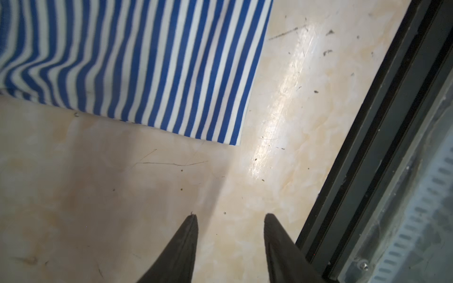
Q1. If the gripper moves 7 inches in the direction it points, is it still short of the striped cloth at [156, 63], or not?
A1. No.

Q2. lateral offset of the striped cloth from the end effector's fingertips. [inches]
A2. Left by 2.1 inches.

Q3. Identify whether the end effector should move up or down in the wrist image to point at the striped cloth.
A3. Up.

